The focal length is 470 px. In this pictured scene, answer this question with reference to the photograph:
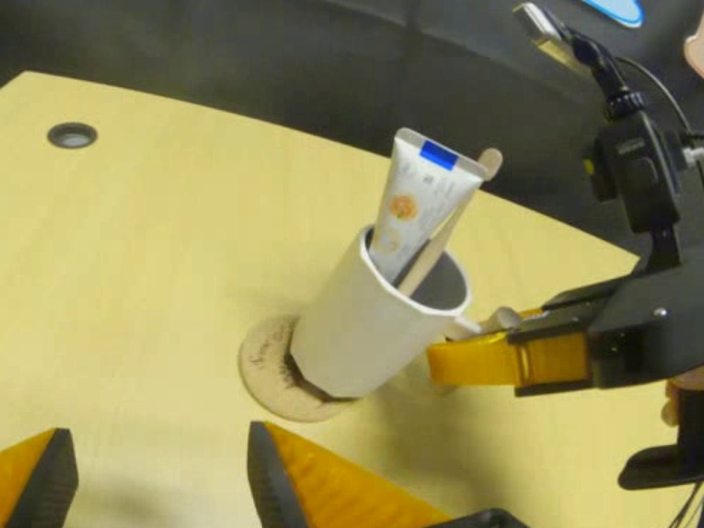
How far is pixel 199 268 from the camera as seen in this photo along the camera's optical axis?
379 millimetres

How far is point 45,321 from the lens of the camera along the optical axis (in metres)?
0.273

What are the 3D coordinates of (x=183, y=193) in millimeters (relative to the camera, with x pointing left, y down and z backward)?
(171, -83, -440)

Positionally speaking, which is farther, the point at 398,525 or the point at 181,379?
the point at 181,379

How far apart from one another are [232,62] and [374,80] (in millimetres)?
242

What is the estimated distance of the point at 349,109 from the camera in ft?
2.465

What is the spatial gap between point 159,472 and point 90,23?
0.789 metres

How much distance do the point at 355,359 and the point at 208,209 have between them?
0.809ft

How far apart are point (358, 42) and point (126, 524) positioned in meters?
0.756

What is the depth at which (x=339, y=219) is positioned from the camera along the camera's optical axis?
20.68 inches

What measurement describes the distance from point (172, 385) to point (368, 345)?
140 millimetres

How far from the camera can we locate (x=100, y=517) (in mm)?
203

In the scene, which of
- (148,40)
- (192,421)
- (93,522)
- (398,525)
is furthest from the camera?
(148,40)

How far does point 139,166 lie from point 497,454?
0.491 metres

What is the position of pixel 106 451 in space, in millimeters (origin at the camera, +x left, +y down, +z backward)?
(141, 140, -234)

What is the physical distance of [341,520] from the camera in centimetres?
9.8

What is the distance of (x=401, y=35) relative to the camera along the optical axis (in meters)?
0.657

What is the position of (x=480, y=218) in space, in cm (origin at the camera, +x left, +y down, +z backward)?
(-19.9, -7.2, -67.1)

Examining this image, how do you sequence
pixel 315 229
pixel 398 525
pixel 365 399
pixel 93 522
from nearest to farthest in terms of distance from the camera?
1. pixel 398 525
2. pixel 93 522
3. pixel 365 399
4. pixel 315 229

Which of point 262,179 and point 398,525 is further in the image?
point 262,179

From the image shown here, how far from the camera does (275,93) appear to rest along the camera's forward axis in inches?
28.49

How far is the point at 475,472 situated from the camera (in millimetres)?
346

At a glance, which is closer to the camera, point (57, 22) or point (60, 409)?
point (60, 409)
